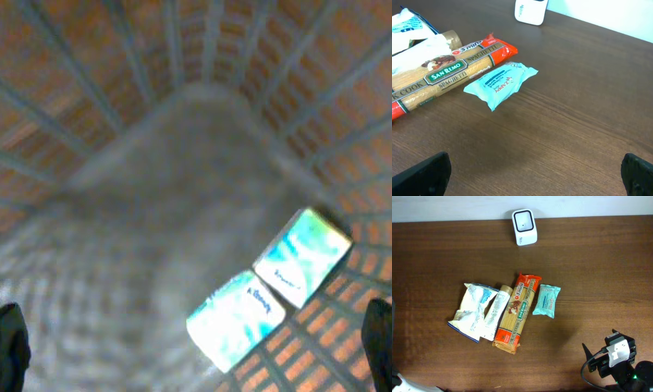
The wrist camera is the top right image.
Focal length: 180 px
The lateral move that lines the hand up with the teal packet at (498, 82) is 0.070 m left.
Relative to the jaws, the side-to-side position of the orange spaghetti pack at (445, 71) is 0.171 m left.
